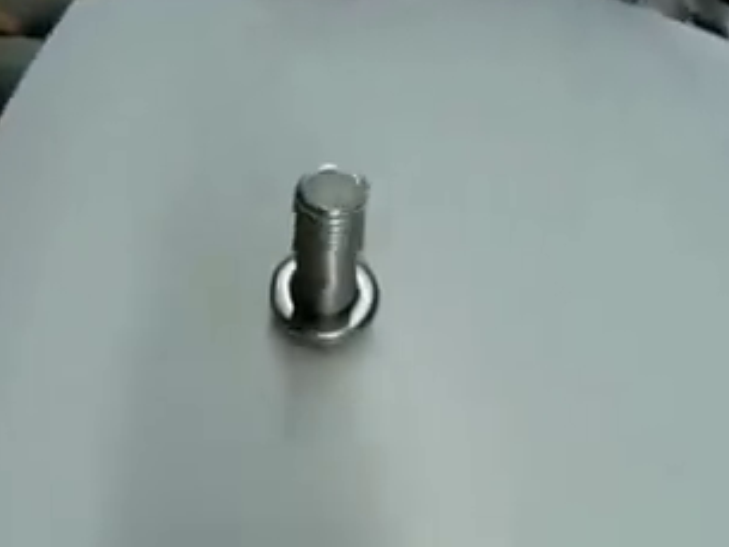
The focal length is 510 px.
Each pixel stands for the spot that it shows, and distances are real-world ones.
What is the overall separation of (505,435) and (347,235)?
0.091 m

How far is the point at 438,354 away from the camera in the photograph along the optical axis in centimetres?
18.0

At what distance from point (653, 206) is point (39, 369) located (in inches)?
11.87

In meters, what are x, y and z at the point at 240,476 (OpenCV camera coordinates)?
(-0.039, 0.064, 0.148)

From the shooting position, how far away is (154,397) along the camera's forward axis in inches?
6.27

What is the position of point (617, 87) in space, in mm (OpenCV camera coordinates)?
(180, -139, 313)

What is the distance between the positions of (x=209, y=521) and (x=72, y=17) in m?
0.382

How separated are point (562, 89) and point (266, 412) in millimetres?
267

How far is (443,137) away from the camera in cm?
24.8

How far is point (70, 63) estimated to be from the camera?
27.5 centimetres

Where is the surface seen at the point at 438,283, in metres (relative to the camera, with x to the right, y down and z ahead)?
(0.029, 0.003, 0.197)

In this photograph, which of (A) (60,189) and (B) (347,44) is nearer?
(A) (60,189)

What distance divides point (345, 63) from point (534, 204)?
0.444 feet

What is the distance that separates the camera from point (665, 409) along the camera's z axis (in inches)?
7.02

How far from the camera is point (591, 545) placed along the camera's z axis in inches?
5.73

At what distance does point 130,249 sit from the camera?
0.193 metres

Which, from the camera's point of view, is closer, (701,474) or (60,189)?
(701,474)

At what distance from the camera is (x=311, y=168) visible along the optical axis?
22.6 centimetres

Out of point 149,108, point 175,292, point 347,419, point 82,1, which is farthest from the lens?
point 82,1

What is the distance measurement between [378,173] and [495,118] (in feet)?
0.279

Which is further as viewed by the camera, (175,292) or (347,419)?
(175,292)

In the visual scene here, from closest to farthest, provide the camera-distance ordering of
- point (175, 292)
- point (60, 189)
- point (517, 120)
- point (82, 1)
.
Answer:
point (175, 292), point (60, 189), point (517, 120), point (82, 1)

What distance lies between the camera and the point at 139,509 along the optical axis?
0.450 ft
